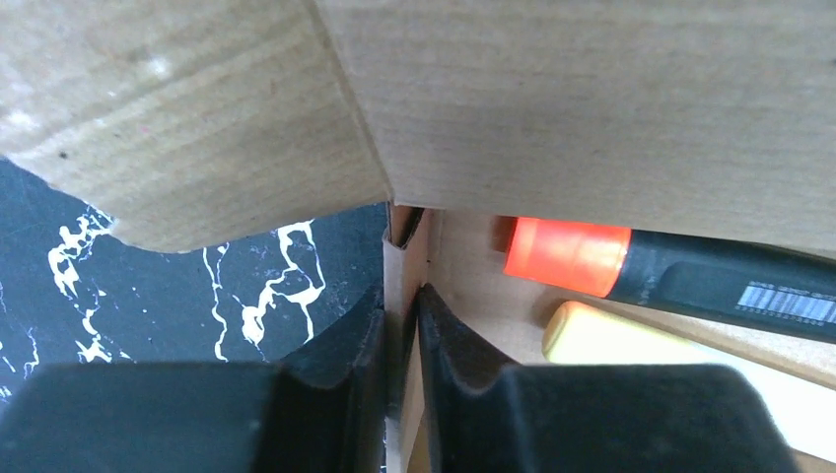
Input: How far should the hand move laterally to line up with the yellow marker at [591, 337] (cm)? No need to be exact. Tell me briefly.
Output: Estimate: 6 cm right.
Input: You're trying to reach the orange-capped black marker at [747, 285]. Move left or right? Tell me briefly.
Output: Looks like right.
